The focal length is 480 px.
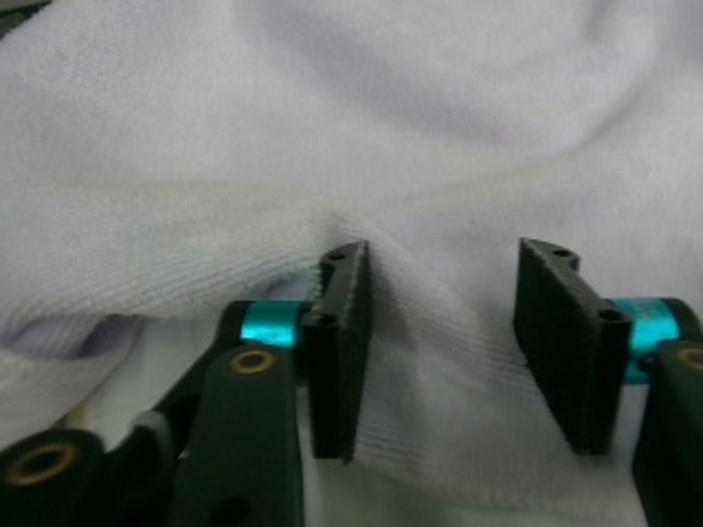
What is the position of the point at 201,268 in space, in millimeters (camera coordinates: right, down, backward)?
(-32, 1, -107)

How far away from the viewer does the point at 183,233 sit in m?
0.12

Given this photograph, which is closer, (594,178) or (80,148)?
(594,178)

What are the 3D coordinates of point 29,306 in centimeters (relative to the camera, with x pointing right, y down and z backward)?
(-6.8, 0.9, -10.7)

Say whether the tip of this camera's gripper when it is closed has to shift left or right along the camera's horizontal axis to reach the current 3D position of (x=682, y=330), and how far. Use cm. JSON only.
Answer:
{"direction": "right", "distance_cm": 3.2}

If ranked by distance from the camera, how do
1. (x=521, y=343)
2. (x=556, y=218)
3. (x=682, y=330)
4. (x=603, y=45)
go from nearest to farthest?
(x=682, y=330) → (x=521, y=343) → (x=556, y=218) → (x=603, y=45)

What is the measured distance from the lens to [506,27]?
17.8 centimetres

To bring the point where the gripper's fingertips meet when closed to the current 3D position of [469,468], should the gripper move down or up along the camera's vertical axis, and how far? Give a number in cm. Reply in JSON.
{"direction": "down", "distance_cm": 3.9}

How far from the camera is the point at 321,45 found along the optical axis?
0.17m

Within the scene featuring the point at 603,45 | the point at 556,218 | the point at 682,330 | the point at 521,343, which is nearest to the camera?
the point at 682,330

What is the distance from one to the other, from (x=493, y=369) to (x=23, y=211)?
124mm

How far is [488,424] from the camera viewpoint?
0.10 meters

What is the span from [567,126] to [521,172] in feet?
0.09

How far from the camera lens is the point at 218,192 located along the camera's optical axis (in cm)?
13.3

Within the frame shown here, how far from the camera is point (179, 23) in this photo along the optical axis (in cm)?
17.9

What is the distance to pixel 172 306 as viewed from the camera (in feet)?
0.35

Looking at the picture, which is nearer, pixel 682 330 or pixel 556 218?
pixel 682 330

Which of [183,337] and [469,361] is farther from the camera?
[183,337]

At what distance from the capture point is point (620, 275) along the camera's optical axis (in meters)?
0.12

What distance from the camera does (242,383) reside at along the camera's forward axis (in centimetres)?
6.5

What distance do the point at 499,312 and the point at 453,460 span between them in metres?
0.04

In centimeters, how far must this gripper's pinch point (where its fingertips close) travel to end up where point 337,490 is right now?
5.3

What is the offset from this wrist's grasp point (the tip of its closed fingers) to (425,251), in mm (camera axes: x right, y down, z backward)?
(2, -10, -22)

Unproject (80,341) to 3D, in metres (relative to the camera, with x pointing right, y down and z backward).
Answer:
(-0.064, 0.019, -0.120)

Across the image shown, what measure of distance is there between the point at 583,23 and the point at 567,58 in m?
0.03

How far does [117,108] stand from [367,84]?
0.289 feet

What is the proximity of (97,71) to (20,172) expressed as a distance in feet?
0.17
